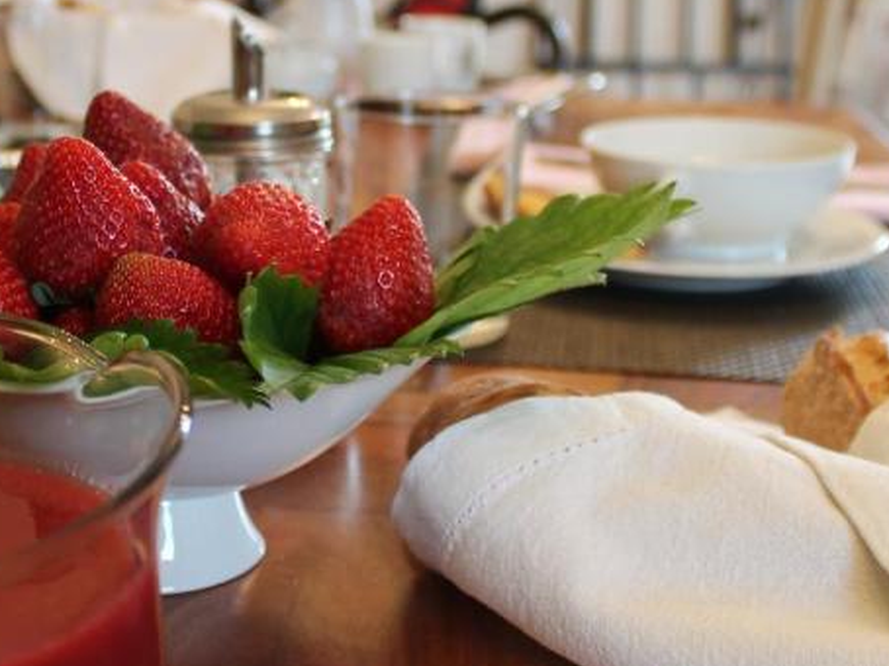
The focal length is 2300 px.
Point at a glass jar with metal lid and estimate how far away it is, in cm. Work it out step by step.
Pixel: (261, 130)
Opposite edges: (208, 93), (331, 198)
Span in the image = sqrt((331 - 208)**2 + (198 - 93)**2) = 162 px
Physical span ~ 6.6 cm
Distance from the camera = focal length * physical span / span in the image = 2300 * 6.6 / 162 = 93.7 cm
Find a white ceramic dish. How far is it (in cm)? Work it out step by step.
Pixel: (735, 275)
Opposite edges: (467, 216), (880, 255)
Span in the image = sqrt((880 - 467)**2 + (255 - 216)**2) = 415 px
Physical span ~ 20.5 cm
Distance from the camera = focal length * physical span / span in the image = 2300 * 20.5 / 415 = 113.6 cm
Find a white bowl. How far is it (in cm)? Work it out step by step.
Pixel: (725, 177)
Opposite edges: (592, 163), (835, 190)
Span in the image = sqrt((835 - 592)**2 + (190 - 163)**2) = 244 px
Physical span ~ 12.1 cm
Distance from the camera = focal length * physical span / span in the image = 2300 * 12.1 / 244 = 114.1 cm
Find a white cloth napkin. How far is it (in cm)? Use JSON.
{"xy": [83, 22], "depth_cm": 141.8}
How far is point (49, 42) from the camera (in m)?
1.420
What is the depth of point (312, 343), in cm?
77.0
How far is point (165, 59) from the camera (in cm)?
143.7
